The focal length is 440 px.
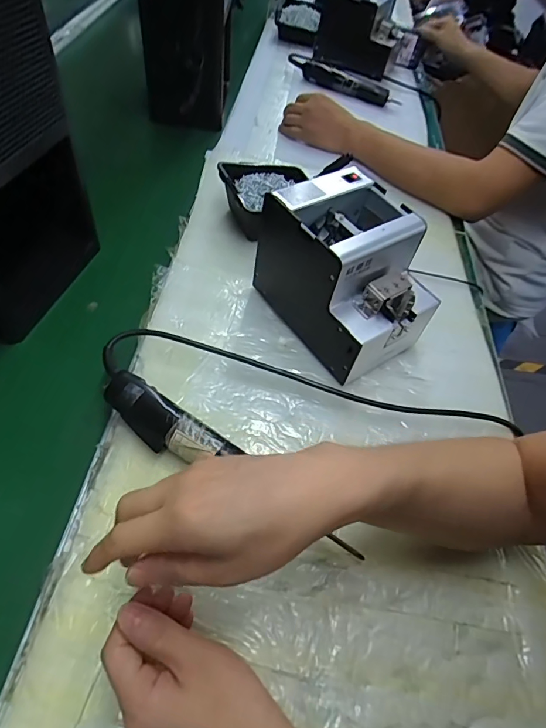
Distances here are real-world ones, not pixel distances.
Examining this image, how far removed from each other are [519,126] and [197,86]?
51.8cm

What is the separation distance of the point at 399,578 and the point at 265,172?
0.547 meters

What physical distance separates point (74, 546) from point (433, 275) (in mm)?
545

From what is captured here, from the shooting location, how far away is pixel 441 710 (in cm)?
33.2

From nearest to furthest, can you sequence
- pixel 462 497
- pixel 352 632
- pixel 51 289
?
pixel 462 497
pixel 352 632
pixel 51 289

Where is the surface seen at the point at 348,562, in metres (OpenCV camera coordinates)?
(0.066, 0.173, 0.385)

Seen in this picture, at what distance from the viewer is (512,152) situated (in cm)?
65.7

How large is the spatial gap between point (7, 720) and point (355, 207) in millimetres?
546

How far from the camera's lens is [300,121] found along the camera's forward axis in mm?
802

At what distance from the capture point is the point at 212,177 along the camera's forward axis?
67.8 centimetres

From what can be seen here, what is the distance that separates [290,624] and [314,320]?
316 mm

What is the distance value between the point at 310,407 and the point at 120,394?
0.641 ft

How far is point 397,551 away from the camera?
394mm

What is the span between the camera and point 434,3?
4.650ft

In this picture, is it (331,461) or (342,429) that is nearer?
(331,461)

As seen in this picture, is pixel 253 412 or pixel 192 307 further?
pixel 192 307

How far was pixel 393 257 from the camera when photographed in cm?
46.3

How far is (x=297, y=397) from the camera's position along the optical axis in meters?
0.483

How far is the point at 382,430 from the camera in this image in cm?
47.4

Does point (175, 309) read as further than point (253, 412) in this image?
Yes

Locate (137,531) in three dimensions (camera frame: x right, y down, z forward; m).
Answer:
(-0.077, 0.096, 0.251)

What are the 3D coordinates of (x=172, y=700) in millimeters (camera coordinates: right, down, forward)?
(-58, 193, 253)

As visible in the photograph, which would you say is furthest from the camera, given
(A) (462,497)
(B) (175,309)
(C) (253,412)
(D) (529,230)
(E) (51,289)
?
(D) (529,230)
